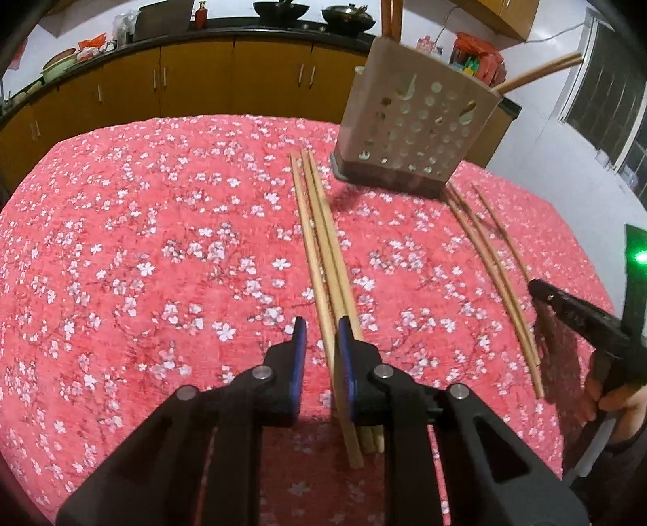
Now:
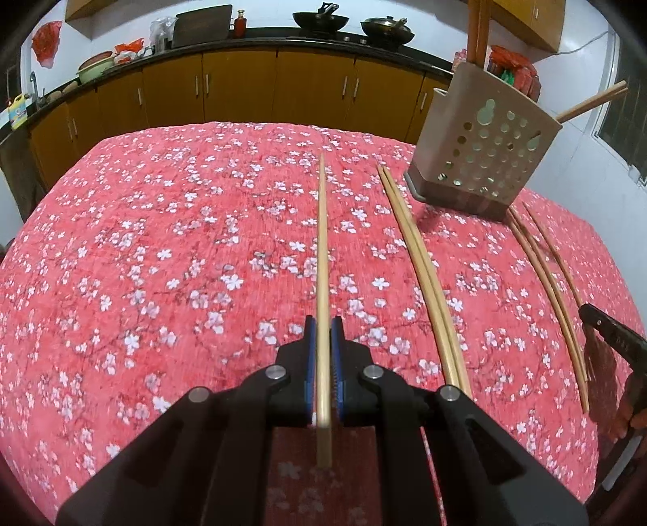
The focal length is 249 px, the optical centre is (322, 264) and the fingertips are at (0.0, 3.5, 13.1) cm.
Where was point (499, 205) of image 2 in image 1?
[433, 182]
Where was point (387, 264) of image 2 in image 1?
[291, 244]
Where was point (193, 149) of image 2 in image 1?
[131, 147]
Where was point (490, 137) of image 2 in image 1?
[413, 112]
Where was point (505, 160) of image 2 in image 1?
[434, 135]
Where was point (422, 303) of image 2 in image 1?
[324, 283]
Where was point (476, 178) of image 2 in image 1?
[403, 155]
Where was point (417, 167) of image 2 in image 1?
[339, 147]
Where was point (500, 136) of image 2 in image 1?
[425, 109]
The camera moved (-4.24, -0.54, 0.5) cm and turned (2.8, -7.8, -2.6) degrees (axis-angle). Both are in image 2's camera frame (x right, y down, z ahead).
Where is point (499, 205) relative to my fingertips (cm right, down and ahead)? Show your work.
Match in image 1: (433, 182)
Lens distortion: too large to triangulate
Depth by eye ≈ 22.6 cm
Right of the camera ≈ 20.2 cm
Down from the camera ≈ -6.7 cm
From the fingertips = (right, down, depth) - fingertips = (20.2, -6.7, 22.6) - (0.0, 3.5, 13.1) = (20.2, -10.2, 9.5) cm
Between the fingers? no
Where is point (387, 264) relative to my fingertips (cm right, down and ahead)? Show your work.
Match in image 1: (291, 244)
Lens distortion: small
Corrected for the turn = (291, 244) rotated by (-2.8, 7.8, 2.6) degrees = (326, 256)
Shift in x = 326 - 387 = -61 px
Pixels from centre = 326 - 322 = 4 px
Depth = (focal length × move right - pixels from centre × move ahead) / shift = (249 × (-4.24) - 4 × 0.5) / (-61) = (-1055.76 - 2) / (-61) = -1057.76 / (-61) = 17.3 cm
Right of the camera ≈ 4.7 cm
Down from the camera ≈ 0.0 cm
From the fingertips = (right, down, depth) - fingertips = (4.7, 0.0, 17.3) - (0.0, 3.5, 13.1) = (4.7, -3.5, 4.2) cm
Between the fingers? no
